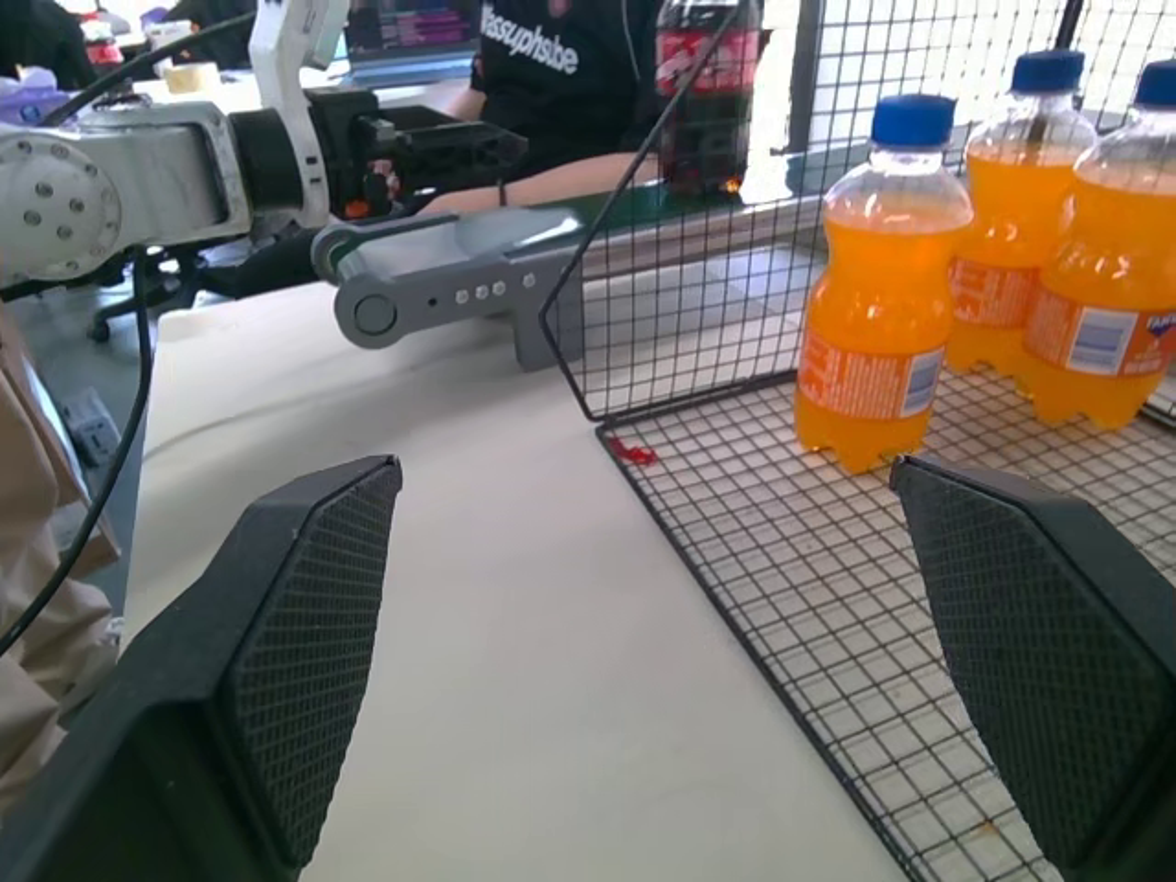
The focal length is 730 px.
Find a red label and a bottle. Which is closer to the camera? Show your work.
Red label: at (1072, 335), depth ≈ 33.4 cm
Bottle: at (895, 212), depth ≈ 28.4 cm
Depths: 28.4 < 33.4
Closer: bottle
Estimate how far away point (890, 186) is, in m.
0.285
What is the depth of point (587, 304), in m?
0.443
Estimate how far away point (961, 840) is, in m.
0.203
